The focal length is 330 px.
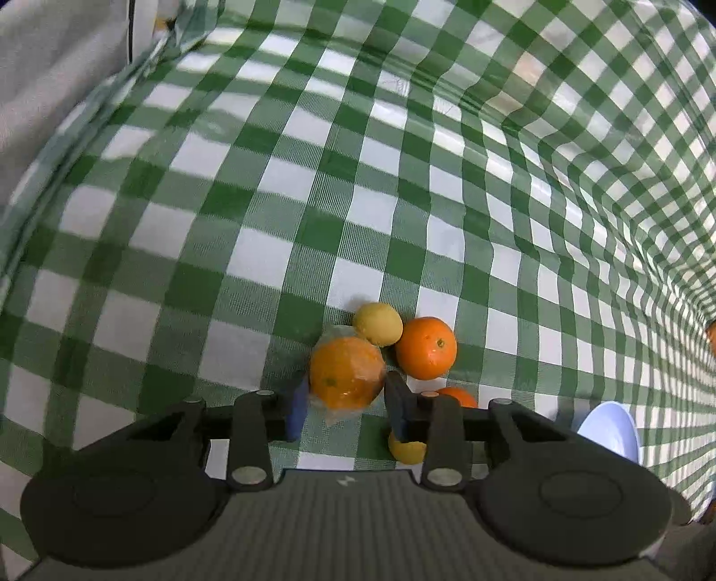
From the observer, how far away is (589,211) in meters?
0.343

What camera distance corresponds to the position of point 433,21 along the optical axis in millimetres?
234

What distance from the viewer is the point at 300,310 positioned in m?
0.187

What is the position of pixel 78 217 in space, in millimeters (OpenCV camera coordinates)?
(-164, -49, 147)

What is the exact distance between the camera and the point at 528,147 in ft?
1.091

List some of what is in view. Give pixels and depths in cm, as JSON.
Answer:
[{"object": "plastic-wrapped orange", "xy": [347, 373], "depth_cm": 13.6}]

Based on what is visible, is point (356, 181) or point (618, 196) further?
point (618, 196)

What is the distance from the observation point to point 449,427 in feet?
0.261

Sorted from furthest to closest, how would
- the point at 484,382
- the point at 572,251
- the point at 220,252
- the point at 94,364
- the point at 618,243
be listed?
the point at 618,243, the point at 572,251, the point at 484,382, the point at 220,252, the point at 94,364

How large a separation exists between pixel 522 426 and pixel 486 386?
15.4 centimetres

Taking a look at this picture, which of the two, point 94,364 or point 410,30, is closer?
point 94,364

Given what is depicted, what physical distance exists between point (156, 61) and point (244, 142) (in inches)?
5.47

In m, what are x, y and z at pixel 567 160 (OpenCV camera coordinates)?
(0.292, -0.185, 0.348)

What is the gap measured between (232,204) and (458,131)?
235mm

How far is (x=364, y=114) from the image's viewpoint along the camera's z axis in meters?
0.255

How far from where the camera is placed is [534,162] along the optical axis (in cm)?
32.7

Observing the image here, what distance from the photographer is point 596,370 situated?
0.268m

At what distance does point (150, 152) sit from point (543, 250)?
1.122 feet
